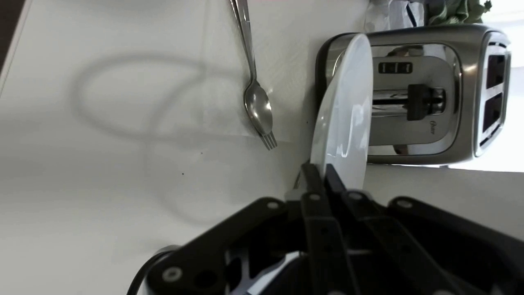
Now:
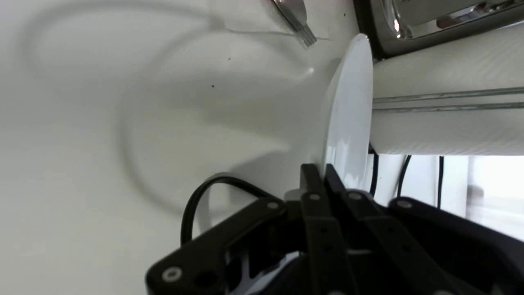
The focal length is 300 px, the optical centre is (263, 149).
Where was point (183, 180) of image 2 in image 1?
[141, 250]
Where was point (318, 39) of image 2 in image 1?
[279, 143]
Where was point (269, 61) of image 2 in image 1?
[235, 157]
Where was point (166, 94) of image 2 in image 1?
[143, 181]
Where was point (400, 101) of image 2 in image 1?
hidden
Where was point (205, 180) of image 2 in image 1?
[160, 252]
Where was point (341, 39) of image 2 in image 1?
[301, 142]
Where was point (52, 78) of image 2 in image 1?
[58, 165]
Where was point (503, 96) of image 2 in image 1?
hidden
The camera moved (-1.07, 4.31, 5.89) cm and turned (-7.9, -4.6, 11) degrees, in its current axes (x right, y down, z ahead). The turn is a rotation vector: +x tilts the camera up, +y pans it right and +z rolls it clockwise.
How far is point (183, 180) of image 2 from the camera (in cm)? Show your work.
Same point in image 1: (141, 250)
Lens distortion: small
With the camera's turn undone = (141, 250) rotated by (7.9, 4.6, -11) degrees = (188, 222)
Shift in y = 222 - 180 = 42 px
Pixels from centre = 222 - 149 = 73 px
Depth = (focal length * move down - pixels from centre * move ahead) / shift = (300 * 4.31 - 73 * 5.89) / 42 = (1293 - 429.97) / 42 = 863.03 / 42 = 20.5 cm
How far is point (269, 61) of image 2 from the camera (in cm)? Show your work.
Same point in image 1: (235, 157)
Lens distortion: small
With the camera's turn undone = (235, 157) rotated by (7.9, 4.6, -11) degrees = (257, 119)
Shift in y = 119 - 61 = 58 px
Pixels from centre = 119 - 149 = -30 px
Depth = (focal length * move down - pixels from centre * move ahead) / shift = (300 * 4.31 - (-30) * 5.89) / 58 = (1293 - (-176.7)) / 58 = 1469.7 / 58 = 25.3 cm
